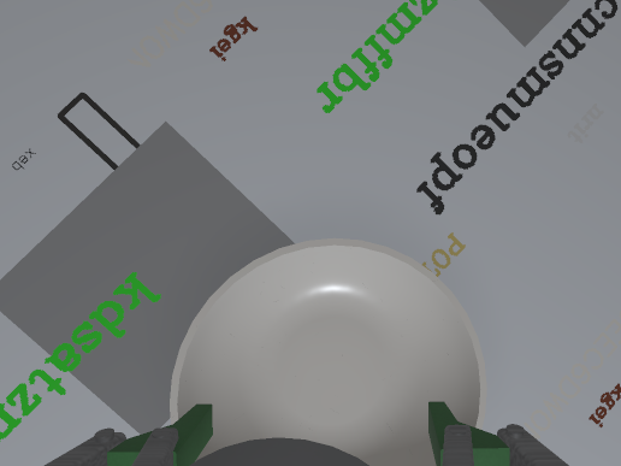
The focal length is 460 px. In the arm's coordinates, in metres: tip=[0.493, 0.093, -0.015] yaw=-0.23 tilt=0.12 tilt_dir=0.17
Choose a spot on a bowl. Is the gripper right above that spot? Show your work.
Bowl: at (333, 357)
Going straight down, the gripper lands at: (320, 344)
Offset right in the image ≈ 0.006 m
Offset up in the image ≈ -0.006 m
Image right, in the arm's axes = (cos(yaw), sin(yaw)) = (cos(-0.23), sin(-0.23)) = (0.974, -0.228)
Image up, in the arm's axes = (-sin(yaw), cos(yaw)) = (0.228, 0.974)
Move = offset right × image right + offset up × image up = 0.006 × (0.974, -0.228) + (-0.006) × (0.228, 0.974) = (0.004, -0.007) m
New position = tip + move = (0.493, 0.093) + (0.004, -0.007) = (0.497, 0.086) m
Length of the move = √(0.004² + (-0.007)²) = 0.008 m
Lined up (within 0.02 m)? 0.008 < 0.02, so yes
